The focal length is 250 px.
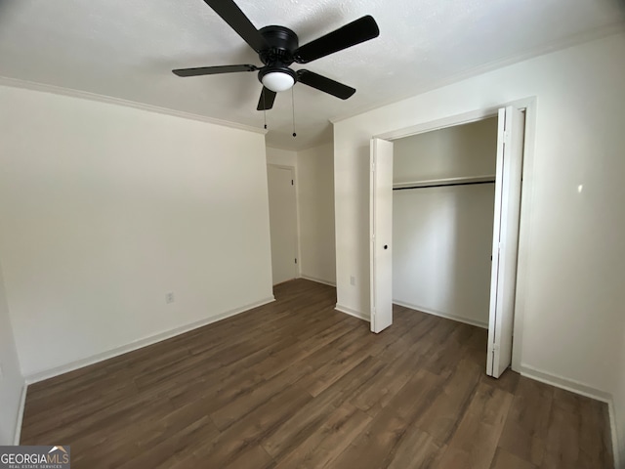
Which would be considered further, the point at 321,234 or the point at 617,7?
the point at 321,234

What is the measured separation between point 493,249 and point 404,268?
1547mm

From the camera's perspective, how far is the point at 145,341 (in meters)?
2.64

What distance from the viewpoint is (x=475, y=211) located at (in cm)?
280

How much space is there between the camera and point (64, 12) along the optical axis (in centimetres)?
132

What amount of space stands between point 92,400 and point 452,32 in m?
3.66

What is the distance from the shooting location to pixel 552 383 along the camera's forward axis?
192 cm

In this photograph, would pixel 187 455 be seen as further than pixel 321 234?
No

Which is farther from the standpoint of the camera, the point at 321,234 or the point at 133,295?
the point at 321,234

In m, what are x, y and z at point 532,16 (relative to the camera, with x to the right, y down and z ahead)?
(1.28, -1.27, 1.45)

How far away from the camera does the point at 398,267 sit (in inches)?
137

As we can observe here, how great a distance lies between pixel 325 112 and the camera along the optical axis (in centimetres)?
286

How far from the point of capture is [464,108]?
7.04ft

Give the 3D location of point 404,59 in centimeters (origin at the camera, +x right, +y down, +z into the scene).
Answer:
(69, -131, 186)

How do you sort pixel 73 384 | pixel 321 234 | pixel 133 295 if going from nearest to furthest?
pixel 73 384
pixel 133 295
pixel 321 234

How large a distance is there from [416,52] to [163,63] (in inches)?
72.1

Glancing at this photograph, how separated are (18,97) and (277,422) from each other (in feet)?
10.4

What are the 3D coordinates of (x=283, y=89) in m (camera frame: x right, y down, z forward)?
(-0.18, -0.91, 1.56)

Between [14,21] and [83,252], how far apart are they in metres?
1.69

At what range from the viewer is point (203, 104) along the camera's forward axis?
2.54 meters

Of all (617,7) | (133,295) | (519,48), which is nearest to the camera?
(617,7)

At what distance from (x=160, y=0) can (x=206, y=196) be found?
6.56 feet

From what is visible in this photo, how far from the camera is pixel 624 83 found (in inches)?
61.7
